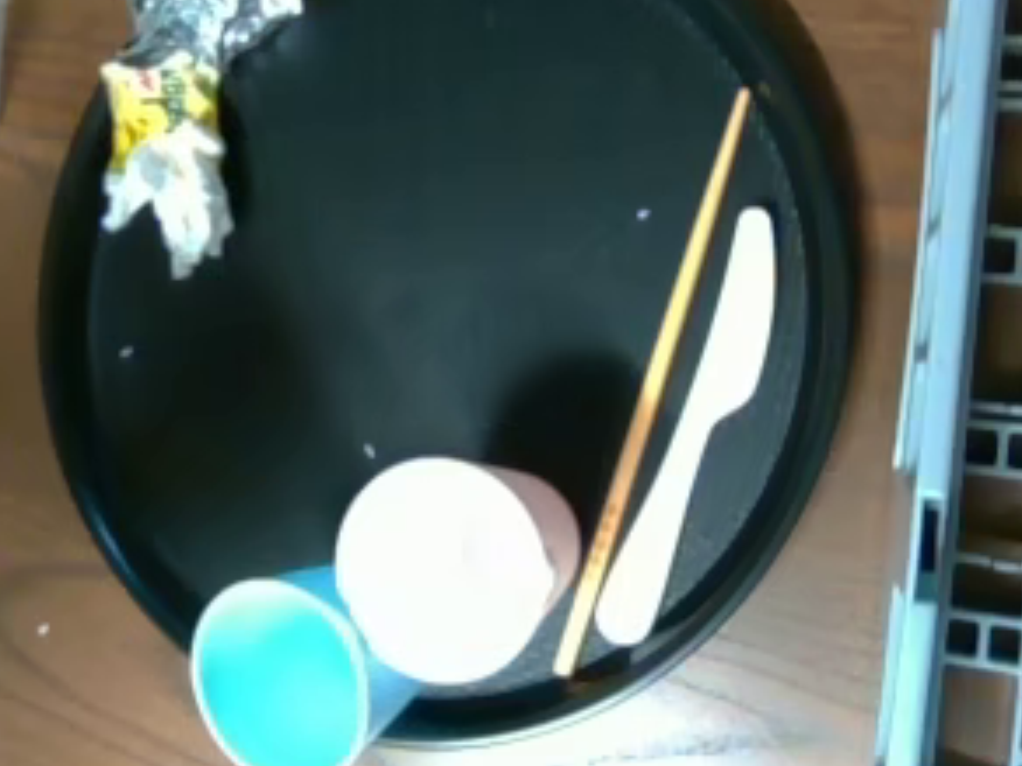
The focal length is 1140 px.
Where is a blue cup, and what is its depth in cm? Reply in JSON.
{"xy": [302, 697], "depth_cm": 42.5}
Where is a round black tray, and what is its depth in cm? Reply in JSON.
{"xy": [474, 117], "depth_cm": 47.6}
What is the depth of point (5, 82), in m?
0.57
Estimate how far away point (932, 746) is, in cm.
39.1
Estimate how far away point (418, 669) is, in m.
0.39
